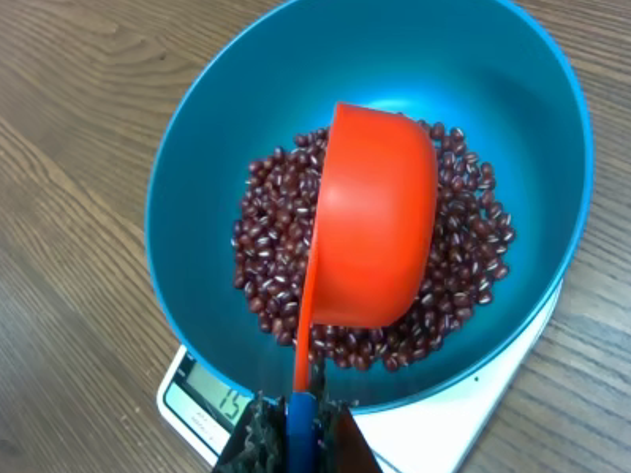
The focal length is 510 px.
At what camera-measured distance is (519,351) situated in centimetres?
21.8

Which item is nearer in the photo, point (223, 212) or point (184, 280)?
point (184, 280)

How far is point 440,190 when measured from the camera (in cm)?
22.7

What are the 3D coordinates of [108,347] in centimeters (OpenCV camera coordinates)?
(-13.6, 7.3, 33.4)

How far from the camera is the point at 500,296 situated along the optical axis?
204 millimetres

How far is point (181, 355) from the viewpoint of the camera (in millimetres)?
288

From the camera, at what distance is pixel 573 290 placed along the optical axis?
0.237 m

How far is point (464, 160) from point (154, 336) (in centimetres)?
21.5

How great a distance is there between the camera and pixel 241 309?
0.230 metres

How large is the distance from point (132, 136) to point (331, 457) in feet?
1.186

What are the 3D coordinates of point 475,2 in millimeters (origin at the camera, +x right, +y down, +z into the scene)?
(58, -84, 185)

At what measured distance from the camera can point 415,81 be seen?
24.1cm

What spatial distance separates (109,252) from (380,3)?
0.250 m

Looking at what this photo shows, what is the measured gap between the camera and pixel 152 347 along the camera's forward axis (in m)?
0.320

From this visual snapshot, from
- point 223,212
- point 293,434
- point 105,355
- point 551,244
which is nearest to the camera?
point 293,434

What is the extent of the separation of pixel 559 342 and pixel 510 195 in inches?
2.89

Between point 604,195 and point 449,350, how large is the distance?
0.377ft

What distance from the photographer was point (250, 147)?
25.6cm

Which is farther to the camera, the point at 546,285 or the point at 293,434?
the point at 546,285

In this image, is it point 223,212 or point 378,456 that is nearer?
point 378,456

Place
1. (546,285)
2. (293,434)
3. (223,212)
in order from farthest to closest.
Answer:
(223,212), (546,285), (293,434)

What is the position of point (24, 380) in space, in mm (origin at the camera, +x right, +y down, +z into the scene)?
(-203, 101, 355)

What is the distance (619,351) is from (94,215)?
33.9cm
